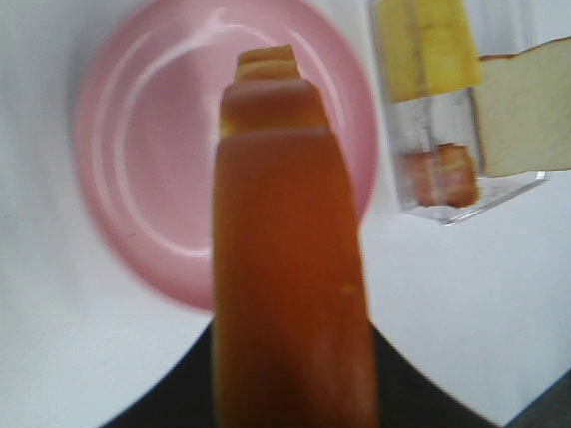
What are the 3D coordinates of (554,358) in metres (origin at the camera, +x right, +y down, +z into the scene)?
(0.290, 0.156, 0.543)

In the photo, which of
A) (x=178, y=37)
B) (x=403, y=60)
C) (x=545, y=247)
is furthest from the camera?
(x=545, y=247)

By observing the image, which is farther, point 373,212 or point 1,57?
point 373,212

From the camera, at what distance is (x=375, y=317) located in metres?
0.41

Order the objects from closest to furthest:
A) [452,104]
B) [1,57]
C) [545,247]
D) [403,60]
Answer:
[1,57]
[403,60]
[452,104]
[545,247]

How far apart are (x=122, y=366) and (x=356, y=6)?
0.30 meters

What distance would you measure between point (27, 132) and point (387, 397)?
26.1cm

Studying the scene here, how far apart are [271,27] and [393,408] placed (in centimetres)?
29.8

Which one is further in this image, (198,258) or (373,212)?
(373,212)

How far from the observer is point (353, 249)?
0.06 metres

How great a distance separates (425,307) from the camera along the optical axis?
43.6 cm

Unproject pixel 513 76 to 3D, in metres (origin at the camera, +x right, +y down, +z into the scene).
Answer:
(0.186, -0.113, 0.402)

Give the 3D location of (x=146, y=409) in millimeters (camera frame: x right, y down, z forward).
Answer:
(-20, 28, 72)

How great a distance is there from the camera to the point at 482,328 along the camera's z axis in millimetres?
477

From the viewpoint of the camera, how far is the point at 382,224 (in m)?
0.40

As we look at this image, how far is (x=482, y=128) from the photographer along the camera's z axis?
43.9 centimetres

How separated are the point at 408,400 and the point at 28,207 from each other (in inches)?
10.12

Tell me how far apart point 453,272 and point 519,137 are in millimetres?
131

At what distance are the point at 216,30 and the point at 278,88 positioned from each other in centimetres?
25.0

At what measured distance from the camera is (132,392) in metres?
0.31

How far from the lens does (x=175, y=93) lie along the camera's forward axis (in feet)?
1.00

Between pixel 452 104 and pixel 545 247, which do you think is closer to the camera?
pixel 452 104

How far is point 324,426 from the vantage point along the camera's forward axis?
6.0 cm
